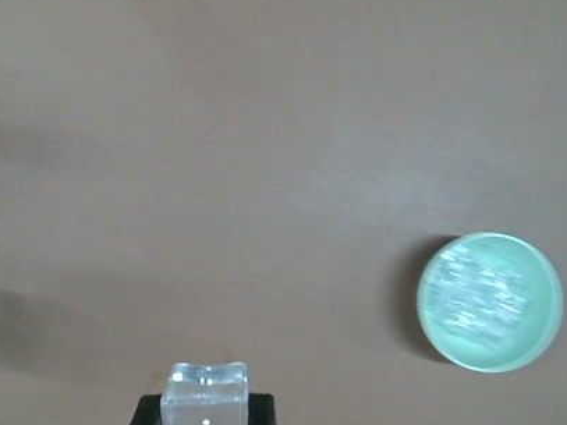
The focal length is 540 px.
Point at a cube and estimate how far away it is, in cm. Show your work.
Position in the image: (206, 410)
Edges: (160, 412), (247, 412)
Size in the image = 247 - 160 = 87 px
Physical size ≈ 2.4 cm
Distance = focal length · physical size / size in the image = 540 · 2.4 / 87 = 14.9 cm
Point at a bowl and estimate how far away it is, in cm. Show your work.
Position in the image: (489, 304)
Edges: (415, 303), (563, 303)
Size in the image = 563 - 415 = 148 px
Physical size ≈ 14.1 cm
Distance = focal length · physical size / size in the image = 540 · 14.1 / 148 = 51.4 cm
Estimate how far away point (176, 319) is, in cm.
57.5
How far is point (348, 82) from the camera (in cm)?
57.0
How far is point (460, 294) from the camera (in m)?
0.548
